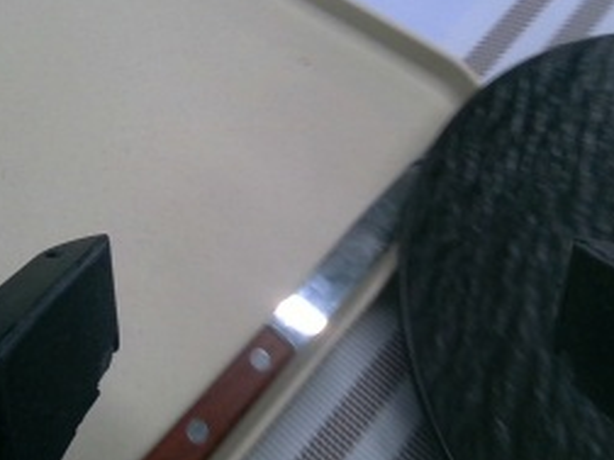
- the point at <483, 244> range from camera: 17.1 cm
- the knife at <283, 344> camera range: 17.1 cm
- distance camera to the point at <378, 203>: 19.4 cm
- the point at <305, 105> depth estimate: 21.0 cm
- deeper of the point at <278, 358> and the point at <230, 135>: The point at <230, 135>
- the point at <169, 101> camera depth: 20.9 cm
